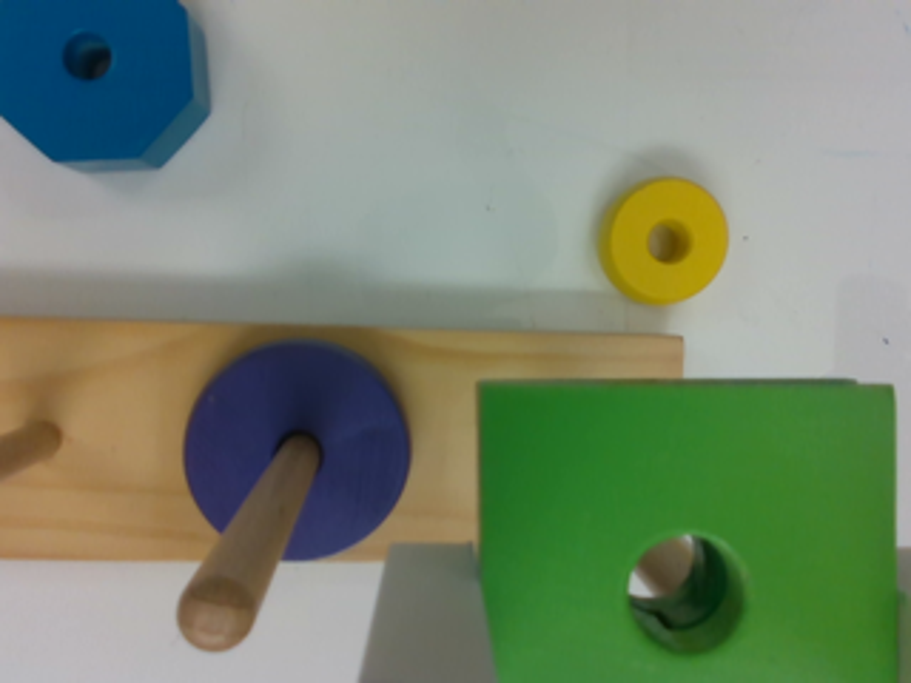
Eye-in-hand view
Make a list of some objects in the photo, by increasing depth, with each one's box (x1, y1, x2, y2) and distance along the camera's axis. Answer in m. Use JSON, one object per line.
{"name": "purple round disc", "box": [185, 342, 410, 561], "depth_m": 0.295}
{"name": "blue octagonal block", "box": [0, 0, 211, 171], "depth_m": 0.297}
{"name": "wooden peg board", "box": [0, 319, 683, 561], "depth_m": 0.309}
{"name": "yellow ring", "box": [598, 179, 729, 305], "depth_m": 0.323}

